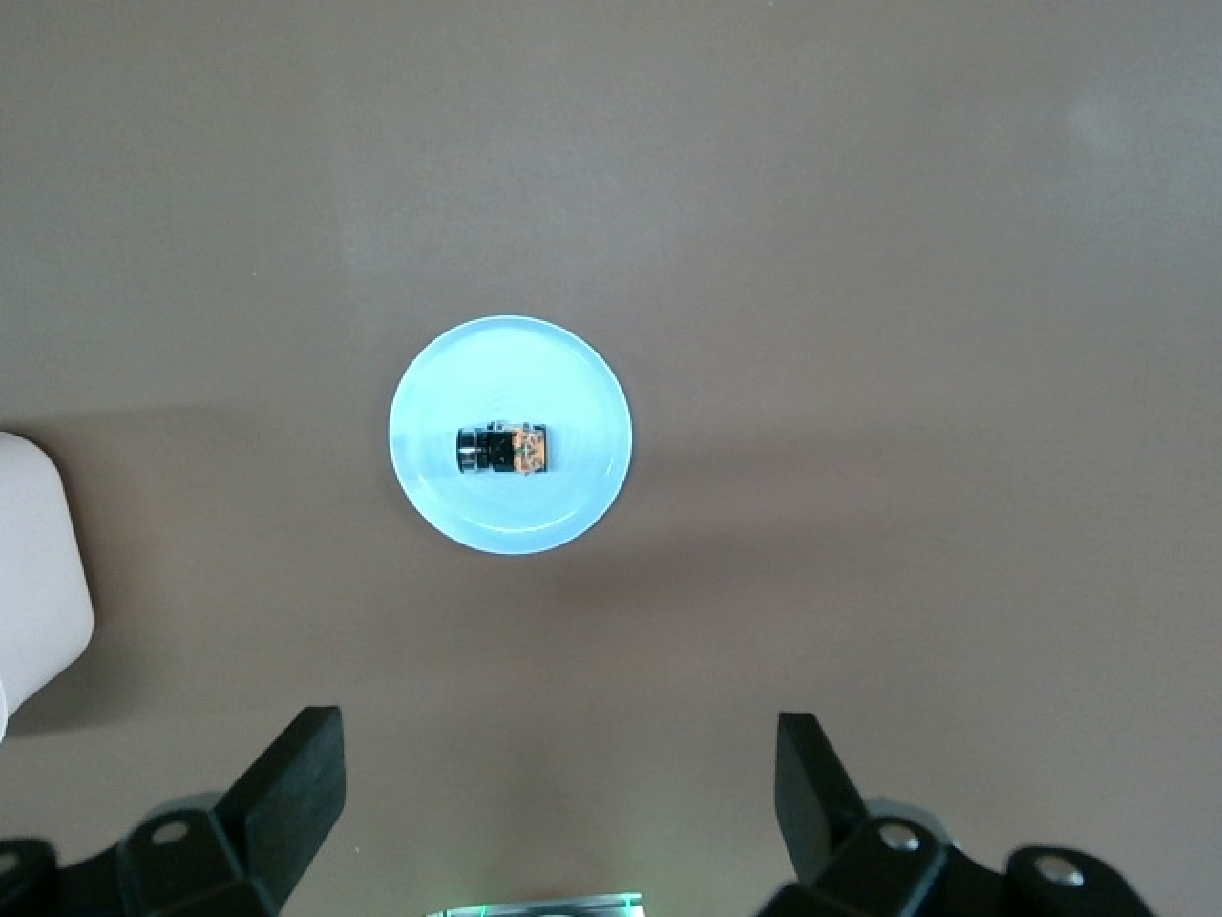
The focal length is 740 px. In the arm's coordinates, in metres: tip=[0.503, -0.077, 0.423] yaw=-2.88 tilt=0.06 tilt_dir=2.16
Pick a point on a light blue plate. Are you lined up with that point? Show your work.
Light blue plate: at (506, 367)
Going straight down, the gripper lands at: (586, 446)
Offset right in the picture ≈ -0.060 m
Offset up in the picture ≈ 0.063 m
Picture right, in the arm's axes = (cos(yaw), sin(yaw)) = (cos(-2.88), sin(-2.88)) = (-0.966, -0.259)
Picture up, in the arm's axes = (-sin(yaw), cos(yaw)) = (0.259, -0.966)
Move = offset right × picture right + offset up × picture up = -0.060 × (-0.966, -0.259) + 0.063 × (0.259, -0.966) = (0.074, -0.045) m
New position = tip + move = (0.503, -0.077) + (0.074, -0.045) = (0.577, -0.122) m
Distance to move = √(0.074² + (-0.045)²) = 0.087 m
Lined up (within 0.02 m)? 0.087 ≥ 0.02, so no
